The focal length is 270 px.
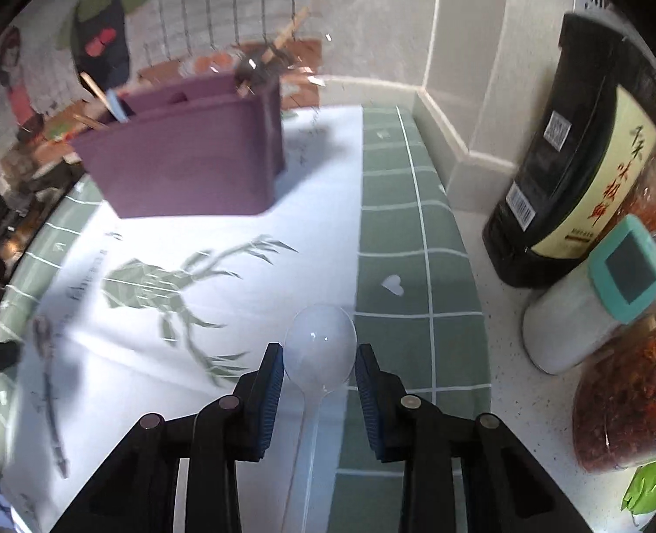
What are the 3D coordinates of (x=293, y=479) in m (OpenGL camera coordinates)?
(-0.017, -0.107, -0.104)

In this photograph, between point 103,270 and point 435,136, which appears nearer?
point 103,270

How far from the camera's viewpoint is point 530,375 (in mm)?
138

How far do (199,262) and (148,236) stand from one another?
71mm

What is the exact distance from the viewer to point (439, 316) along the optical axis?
0.507 ft

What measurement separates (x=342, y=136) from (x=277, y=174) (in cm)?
10.9

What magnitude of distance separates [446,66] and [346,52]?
14.1cm

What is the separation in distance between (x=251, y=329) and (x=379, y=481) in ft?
0.38

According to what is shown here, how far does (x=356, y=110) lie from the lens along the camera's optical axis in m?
0.33

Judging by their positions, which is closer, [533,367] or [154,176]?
[533,367]

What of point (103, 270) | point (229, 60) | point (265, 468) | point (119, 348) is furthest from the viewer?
point (229, 60)

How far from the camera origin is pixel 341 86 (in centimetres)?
32.1

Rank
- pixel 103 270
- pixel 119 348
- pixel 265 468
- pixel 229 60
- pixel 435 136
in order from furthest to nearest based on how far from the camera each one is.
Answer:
pixel 229 60 > pixel 435 136 > pixel 103 270 > pixel 119 348 > pixel 265 468

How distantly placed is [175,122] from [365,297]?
0.18 meters

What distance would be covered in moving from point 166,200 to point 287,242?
117 mm

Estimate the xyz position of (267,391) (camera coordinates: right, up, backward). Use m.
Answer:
(-0.018, -0.038, -0.075)

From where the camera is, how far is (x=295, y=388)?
13.5 centimetres

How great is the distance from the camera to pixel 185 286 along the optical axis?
0.17m

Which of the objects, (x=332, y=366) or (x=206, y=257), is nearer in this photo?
(x=332, y=366)

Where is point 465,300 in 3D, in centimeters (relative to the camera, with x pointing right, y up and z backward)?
(8.8, -2.1, -15.6)

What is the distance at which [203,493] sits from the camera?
0.112 feet

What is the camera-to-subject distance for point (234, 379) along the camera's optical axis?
5.35 inches

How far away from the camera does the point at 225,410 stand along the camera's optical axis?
6.2 centimetres
